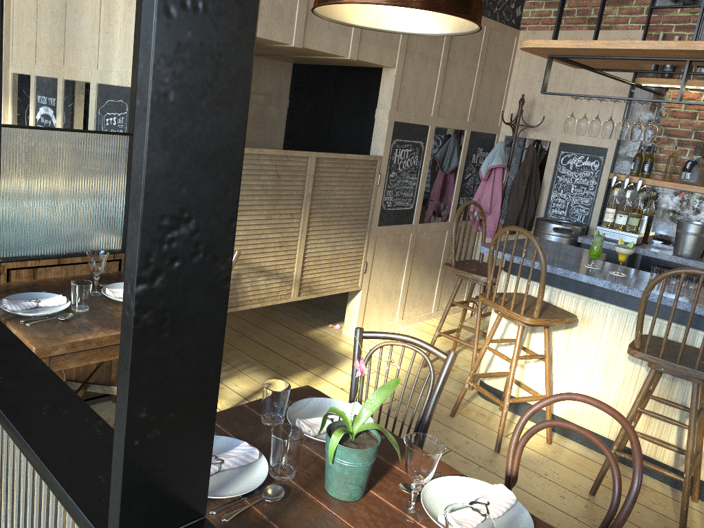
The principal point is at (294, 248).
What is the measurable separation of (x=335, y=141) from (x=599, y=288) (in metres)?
3.22

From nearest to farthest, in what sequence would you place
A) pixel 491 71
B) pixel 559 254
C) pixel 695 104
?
pixel 695 104, pixel 559 254, pixel 491 71

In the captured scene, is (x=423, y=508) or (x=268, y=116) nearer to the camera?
(x=423, y=508)

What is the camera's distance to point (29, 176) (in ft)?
8.91

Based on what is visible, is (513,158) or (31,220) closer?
(31,220)

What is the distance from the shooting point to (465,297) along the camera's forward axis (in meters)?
5.66

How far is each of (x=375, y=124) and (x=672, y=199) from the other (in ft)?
7.35

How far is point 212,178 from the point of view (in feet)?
0.88

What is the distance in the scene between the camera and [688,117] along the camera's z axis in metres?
4.32

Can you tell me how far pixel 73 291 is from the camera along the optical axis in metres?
2.46

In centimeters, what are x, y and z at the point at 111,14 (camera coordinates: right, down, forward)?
(-93, -119, 308)

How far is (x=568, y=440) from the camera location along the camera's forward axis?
3467mm

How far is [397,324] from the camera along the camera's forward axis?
4976 mm

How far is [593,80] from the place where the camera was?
4.76m

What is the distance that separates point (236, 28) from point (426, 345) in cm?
196

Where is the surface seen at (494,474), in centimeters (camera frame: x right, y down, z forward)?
(100, 113, 302)

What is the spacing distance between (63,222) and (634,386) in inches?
119

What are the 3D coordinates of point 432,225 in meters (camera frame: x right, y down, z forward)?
(1.13, -0.18, 4.97)

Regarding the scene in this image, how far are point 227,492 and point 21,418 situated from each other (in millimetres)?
1167

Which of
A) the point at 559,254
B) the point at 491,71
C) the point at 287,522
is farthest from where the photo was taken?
the point at 491,71

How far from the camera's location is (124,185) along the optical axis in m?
3.04

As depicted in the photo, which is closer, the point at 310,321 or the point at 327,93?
the point at 310,321

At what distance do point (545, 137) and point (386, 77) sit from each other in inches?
66.4
